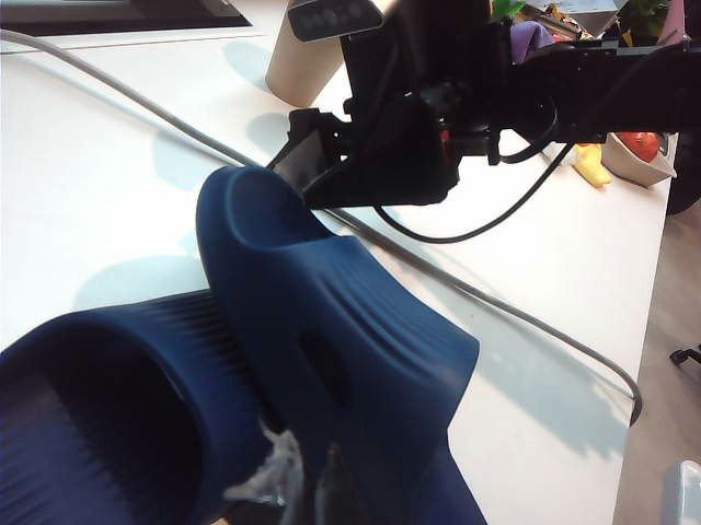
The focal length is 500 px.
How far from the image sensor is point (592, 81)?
31.0cm

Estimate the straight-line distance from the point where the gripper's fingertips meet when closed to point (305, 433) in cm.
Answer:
12.6

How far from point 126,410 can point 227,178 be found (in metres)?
0.117

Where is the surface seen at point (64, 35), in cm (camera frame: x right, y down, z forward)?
(-22.9, -17.7, 38.5)

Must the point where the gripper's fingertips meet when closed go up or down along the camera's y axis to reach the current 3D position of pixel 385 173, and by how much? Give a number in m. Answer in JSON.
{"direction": "up", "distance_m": 0.090}

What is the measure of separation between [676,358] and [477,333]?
6.915 feet

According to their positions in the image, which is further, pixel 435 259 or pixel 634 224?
pixel 634 224

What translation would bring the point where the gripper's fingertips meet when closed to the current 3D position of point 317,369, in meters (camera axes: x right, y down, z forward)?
(-0.009, 0.007, 0.115)

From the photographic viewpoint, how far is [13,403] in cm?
20.2

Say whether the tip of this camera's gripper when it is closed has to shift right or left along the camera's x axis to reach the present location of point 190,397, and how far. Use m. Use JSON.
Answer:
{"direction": "left", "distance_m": 0.054}

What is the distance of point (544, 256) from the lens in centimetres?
58.2

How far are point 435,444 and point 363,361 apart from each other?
0.141 feet

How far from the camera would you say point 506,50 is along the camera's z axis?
1.085ft

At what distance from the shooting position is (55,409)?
0.213 metres

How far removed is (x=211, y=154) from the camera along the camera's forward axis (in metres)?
0.392

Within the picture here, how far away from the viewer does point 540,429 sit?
40.2cm

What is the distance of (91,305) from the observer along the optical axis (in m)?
0.272

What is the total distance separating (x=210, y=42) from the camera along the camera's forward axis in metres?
0.486

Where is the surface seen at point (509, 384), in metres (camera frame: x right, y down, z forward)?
(0.125, 0.101, 0.416)

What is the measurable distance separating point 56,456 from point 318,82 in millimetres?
390

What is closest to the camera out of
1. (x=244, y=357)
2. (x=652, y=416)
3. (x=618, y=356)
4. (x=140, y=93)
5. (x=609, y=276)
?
(x=244, y=357)

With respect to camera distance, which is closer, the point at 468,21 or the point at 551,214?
the point at 468,21

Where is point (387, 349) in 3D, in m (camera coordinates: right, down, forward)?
(0.011, 0.036, 0.207)

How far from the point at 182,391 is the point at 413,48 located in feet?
0.752

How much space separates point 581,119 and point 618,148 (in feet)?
2.092

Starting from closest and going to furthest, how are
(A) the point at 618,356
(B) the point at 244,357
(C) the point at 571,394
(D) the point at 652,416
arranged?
(B) the point at 244,357 < (C) the point at 571,394 < (A) the point at 618,356 < (D) the point at 652,416

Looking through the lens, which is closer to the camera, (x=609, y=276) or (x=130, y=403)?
(x=130, y=403)
